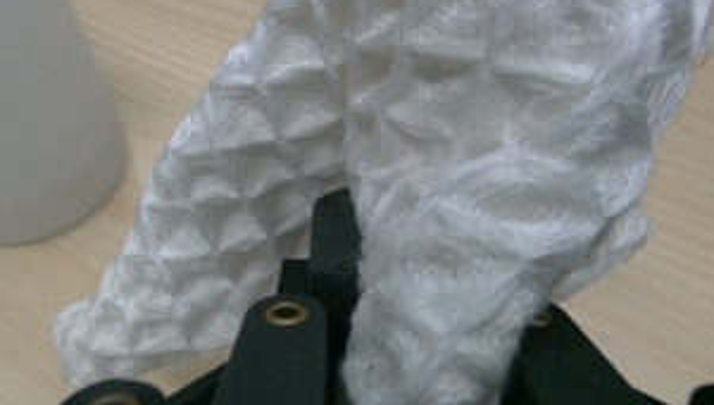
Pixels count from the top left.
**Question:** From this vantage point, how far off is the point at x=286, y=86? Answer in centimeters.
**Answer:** roughly 8.9 cm

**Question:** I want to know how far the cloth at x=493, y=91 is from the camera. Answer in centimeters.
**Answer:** roughly 6.3 cm

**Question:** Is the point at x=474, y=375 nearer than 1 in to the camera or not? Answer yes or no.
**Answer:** no

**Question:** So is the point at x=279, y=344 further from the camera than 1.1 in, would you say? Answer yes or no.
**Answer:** yes

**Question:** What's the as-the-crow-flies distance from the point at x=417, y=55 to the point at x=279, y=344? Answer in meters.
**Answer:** roughly 0.041 m

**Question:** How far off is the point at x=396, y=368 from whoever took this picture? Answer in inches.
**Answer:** roughly 2.5 in

